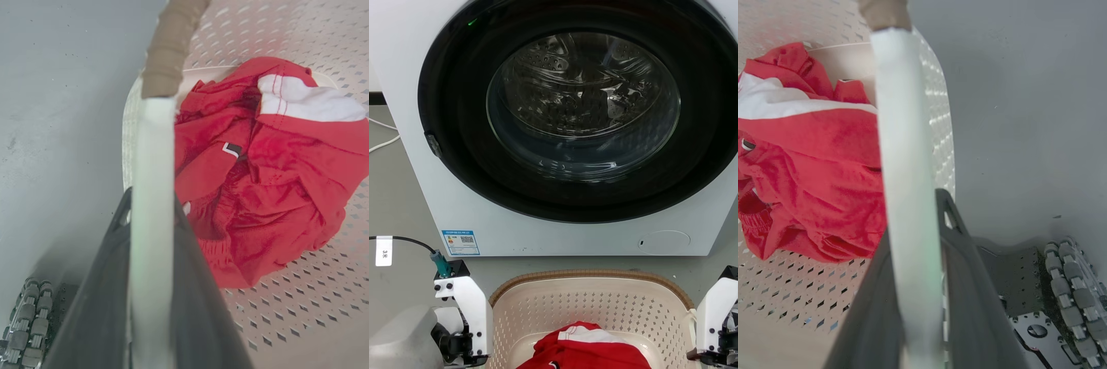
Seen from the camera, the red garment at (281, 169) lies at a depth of 0.233 m.
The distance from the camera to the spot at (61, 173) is 0.372 m.
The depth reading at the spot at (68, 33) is 0.331 m.
